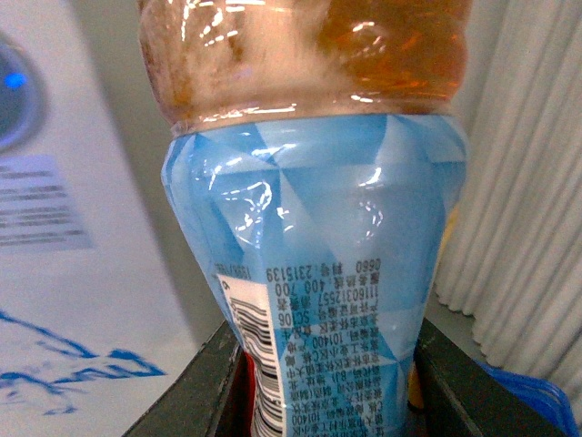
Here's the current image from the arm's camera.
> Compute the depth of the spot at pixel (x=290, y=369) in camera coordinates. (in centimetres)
6.5 cm
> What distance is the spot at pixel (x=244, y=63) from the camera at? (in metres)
0.061 m
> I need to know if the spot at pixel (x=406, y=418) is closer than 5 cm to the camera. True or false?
false
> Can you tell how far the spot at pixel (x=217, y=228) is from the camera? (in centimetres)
6.4 cm
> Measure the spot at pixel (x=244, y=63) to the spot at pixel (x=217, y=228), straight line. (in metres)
0.029 m
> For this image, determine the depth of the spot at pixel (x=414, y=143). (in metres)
0.062 m
